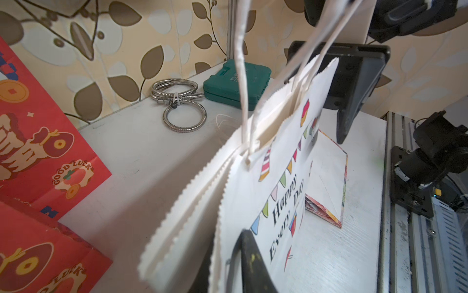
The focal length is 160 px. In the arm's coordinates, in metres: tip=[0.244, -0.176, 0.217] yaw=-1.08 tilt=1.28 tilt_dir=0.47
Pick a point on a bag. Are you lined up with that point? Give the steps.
Bag: pixel (49, 261)
Where the gripper would land if it went straight down: (233, 238)
Offset right in the image ≈ -0.190 m
Offset up in the image ≈ 0.013 m, ignoring height (the point only appears below the landing spot because of the viewpoint)
Image right, in the arm's axes = (cos(yaw), sin(yaw)) = (cos(-1.08), sin(-1.08)) = (0.471, -0.882)
Image up, in the arm's axes = (-sin(yaw), cos(yaw)) = (0.882, 0.471)
Move = offset right * image right + offset up * image up = -0.190 * (0.471, -0.882) + 0.013 * (0.882, 0.471) = (-0.078, 0.174) m
Target = tip + move = (0.244, -0.176) + (-0.078, 0.174) = (0.166, -0.002) m
Distance to move = sqrt((-0.078)^2 + 0.174^2) = 0.191 m
Lined up (within 0.02 m)? 0.191 >= 0.02, so no
